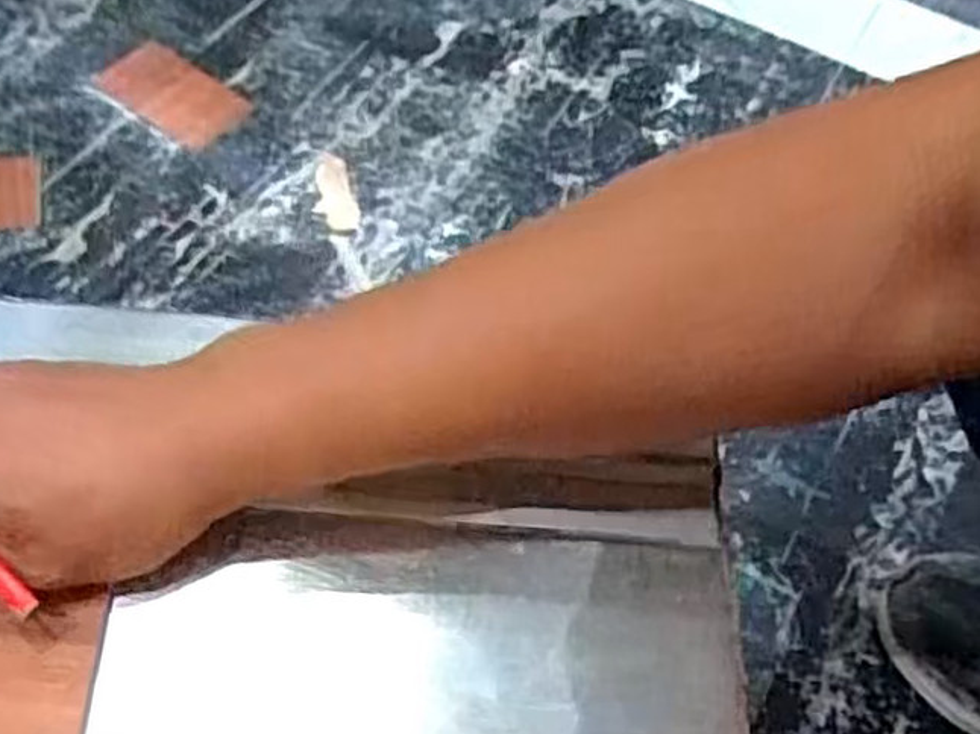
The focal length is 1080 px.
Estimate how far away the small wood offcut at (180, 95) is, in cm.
91.3
